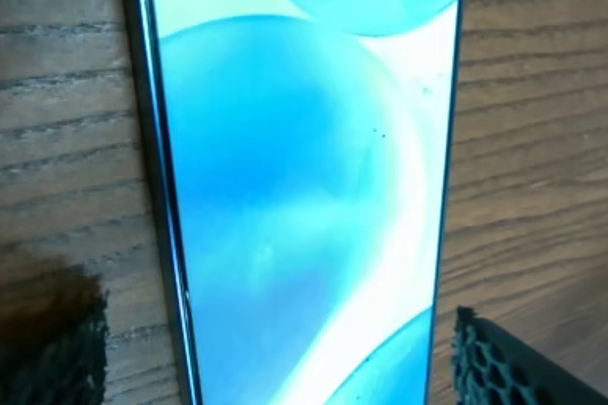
(1) Before approaching the phone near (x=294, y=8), how far must I move horizontally and vertically to be lined up? Reply in plain English.
Solution: I'd say 3 mm right and 56 mm up.
(2) Ignoring left-right and up-down, how far ahead of the fingers along the gripper's pointing direction is the phone? Reply in plain English.
Solution: 23 mm or so.
